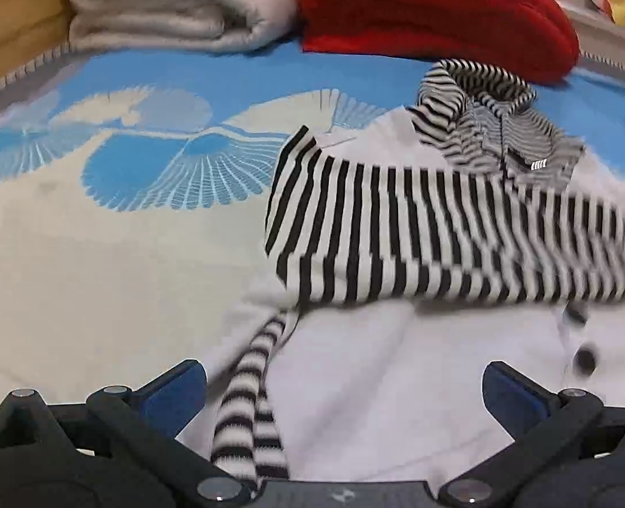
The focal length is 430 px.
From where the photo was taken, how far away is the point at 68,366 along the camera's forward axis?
0.25 m

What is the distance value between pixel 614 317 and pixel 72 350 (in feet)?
1.35

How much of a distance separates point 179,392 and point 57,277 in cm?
26.4

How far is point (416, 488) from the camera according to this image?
0.192ft

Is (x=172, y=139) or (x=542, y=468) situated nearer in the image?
(x=542, y=468)

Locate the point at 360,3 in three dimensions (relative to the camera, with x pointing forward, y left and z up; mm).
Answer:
(712, -83, 480)

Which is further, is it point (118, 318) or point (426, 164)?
point (426, 164)

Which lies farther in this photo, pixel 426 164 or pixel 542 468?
pixel 426 164

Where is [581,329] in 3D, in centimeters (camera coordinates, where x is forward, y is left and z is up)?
(26.6, -19.8, -5.6)

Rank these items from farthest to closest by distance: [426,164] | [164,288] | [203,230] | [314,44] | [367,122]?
[314,44] → [367,122] → [426,164] → [203,230] → [164,288]

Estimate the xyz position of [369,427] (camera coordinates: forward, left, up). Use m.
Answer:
(0.221, -0.030, -0.096)

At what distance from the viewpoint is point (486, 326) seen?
272 millimetres

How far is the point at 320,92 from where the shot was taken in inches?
23.51

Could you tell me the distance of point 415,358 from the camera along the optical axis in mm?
256

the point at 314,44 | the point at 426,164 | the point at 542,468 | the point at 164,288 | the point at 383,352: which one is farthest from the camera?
the point at 314,44

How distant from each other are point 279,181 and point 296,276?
0.427 ft

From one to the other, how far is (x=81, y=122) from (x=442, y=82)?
52.1 centimetres

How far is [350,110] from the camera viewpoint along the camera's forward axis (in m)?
0.56

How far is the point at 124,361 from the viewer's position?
0.26m

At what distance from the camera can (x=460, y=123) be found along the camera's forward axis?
50.9cm

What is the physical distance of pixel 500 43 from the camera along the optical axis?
709 mm

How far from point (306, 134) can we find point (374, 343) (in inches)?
9.41

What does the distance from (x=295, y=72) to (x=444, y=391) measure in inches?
23.70
